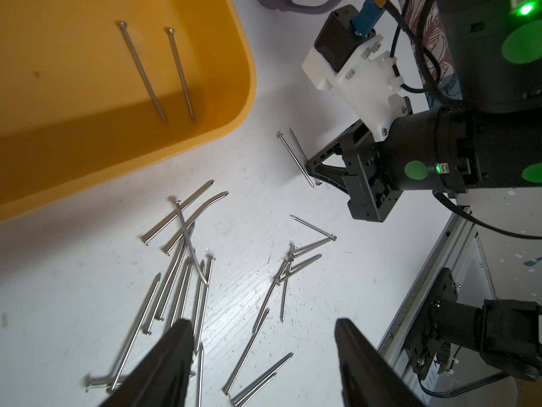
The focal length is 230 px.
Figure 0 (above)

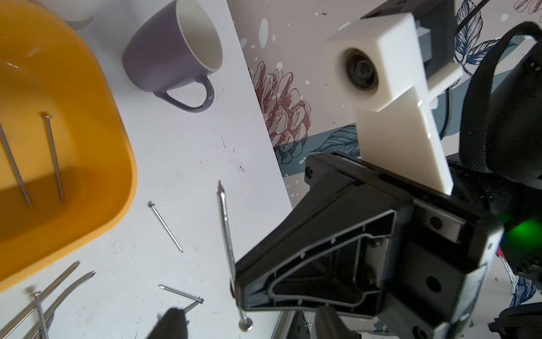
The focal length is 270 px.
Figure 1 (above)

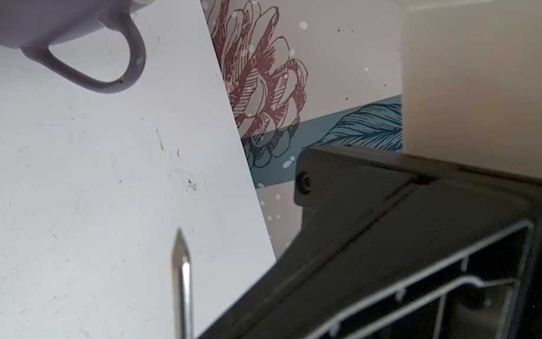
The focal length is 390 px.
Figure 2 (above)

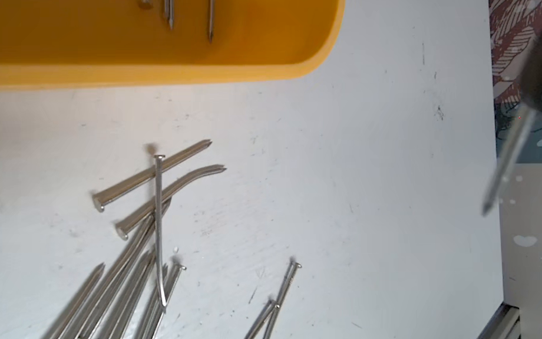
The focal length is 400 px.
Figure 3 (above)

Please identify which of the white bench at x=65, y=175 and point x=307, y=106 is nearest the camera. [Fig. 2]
The white bench at x=65, y=175.
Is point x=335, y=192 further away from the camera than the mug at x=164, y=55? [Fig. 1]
No.
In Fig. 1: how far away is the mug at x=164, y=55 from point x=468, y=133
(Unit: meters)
Approx. 0.279 meters.
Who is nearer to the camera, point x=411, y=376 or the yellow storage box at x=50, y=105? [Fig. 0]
The yellow storage box at x=50, y=105.
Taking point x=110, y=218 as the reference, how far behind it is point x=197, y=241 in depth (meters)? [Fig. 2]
Approx. 0.128 meters.
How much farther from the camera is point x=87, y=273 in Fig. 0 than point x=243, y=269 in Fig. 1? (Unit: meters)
0.040 meters.
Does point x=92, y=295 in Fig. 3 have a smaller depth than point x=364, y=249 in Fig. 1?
No.
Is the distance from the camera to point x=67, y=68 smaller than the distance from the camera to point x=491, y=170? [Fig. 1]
No.
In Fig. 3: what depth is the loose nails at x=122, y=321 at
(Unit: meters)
Approx. 0.179 meters.
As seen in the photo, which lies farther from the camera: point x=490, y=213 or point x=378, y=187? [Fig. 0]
Point x=490, y=213.
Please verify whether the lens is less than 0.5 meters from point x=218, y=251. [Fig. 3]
Yes.
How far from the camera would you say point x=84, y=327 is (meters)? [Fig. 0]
Approx. 0.151 meters.
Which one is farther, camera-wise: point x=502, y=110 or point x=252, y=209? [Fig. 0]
Point x=252, y=209.
